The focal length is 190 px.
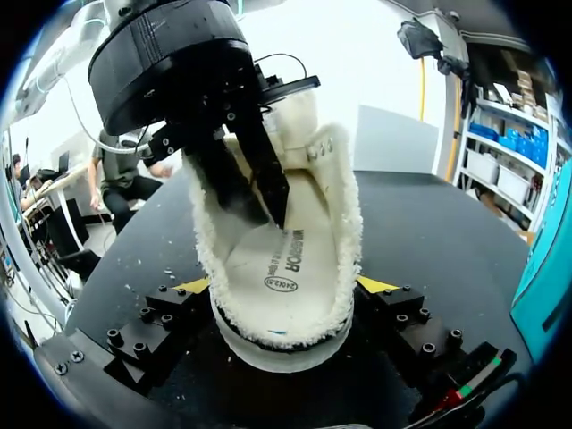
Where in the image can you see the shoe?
(268,331)

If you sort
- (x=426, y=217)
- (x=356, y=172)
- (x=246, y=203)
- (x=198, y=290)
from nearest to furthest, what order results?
1. (x=198, y=290)
2. (x=246, y=203)
3. (x=426, y=217)
4. (x=356, y=172)

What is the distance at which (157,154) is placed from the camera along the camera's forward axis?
0.11 metres

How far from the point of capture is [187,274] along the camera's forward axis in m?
0.13

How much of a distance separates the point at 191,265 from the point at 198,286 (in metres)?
0.06

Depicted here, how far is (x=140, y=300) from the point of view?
96mm

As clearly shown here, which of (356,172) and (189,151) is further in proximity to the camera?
(356,172)

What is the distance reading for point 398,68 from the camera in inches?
42.50

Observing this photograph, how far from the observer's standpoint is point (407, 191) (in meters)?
0.29

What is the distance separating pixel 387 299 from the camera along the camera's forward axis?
65 mm

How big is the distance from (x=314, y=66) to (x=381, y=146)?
1.33 metres

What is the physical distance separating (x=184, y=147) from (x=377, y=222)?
20.2cm

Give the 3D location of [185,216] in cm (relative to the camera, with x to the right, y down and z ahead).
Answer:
(-12.1, 0.6, 20.2)

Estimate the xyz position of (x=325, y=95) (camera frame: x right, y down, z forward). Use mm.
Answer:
(322, -966, 1331)

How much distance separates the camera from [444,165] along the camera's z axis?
1.55 m

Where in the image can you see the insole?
[286,273]

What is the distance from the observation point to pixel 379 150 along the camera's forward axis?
361 mm

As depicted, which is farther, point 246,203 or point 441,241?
point 441,241

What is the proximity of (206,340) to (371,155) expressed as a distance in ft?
1.34
